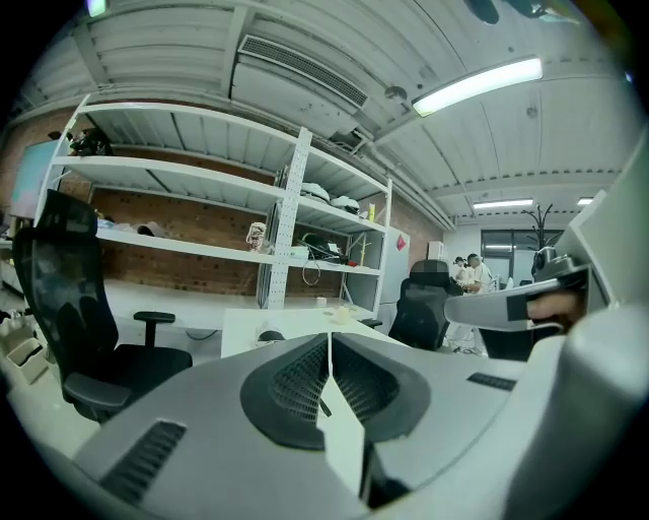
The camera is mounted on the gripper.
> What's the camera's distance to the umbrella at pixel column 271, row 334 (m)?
approx. 0.38 m
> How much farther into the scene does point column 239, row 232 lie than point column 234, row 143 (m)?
approx. 0.39 m
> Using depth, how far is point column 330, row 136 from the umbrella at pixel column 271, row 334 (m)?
approx. 2.07 m
